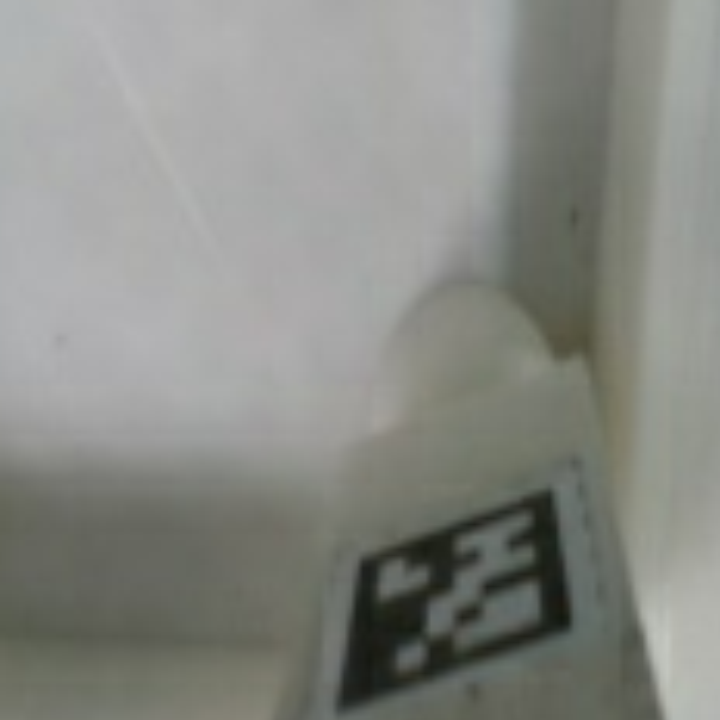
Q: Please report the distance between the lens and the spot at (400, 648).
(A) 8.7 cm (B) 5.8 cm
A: (A)
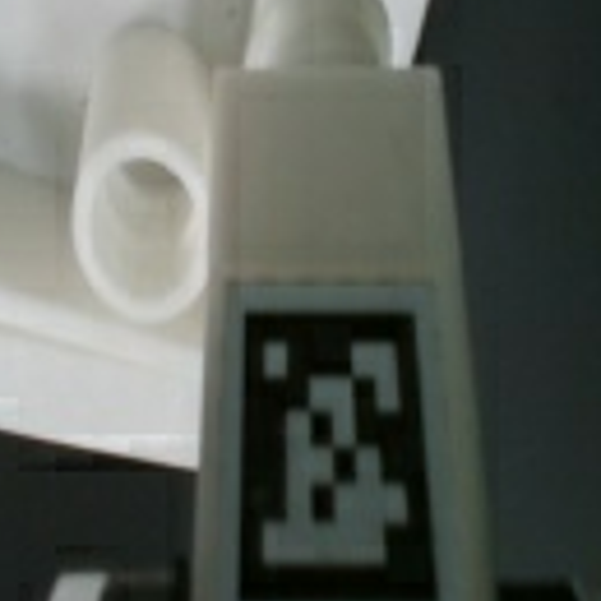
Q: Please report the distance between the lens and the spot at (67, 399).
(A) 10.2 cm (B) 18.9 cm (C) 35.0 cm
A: (B)
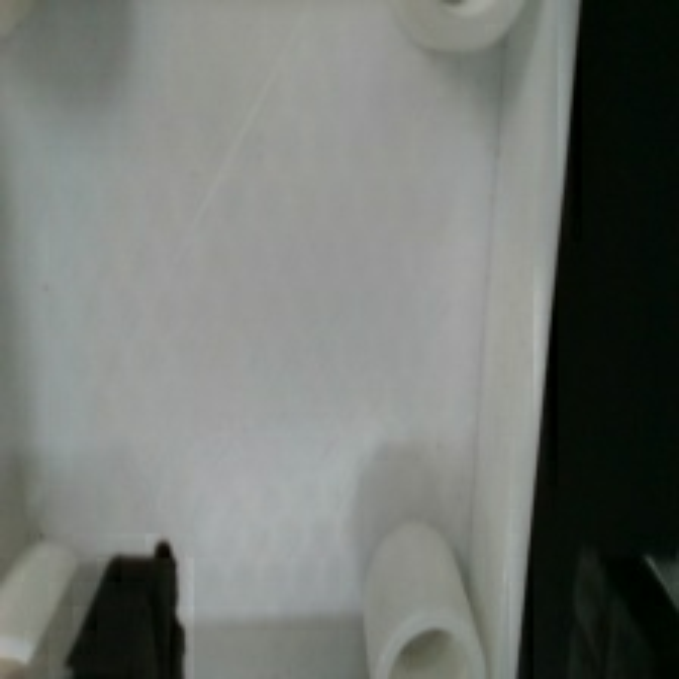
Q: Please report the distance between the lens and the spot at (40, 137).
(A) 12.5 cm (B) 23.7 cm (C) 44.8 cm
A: (A)
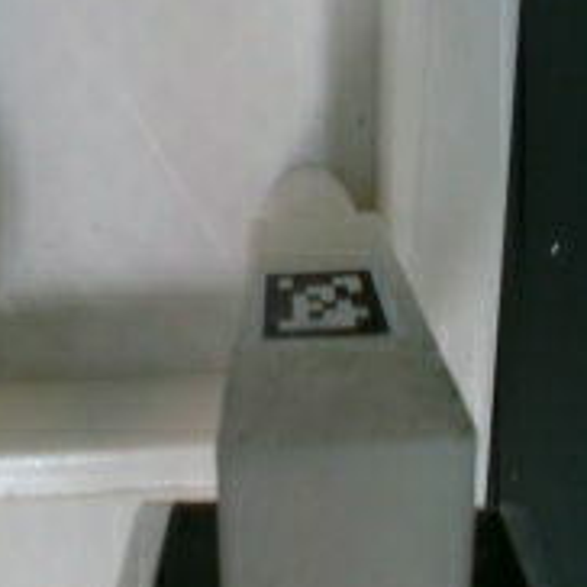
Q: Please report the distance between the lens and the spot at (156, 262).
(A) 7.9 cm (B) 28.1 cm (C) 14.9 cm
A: (C)
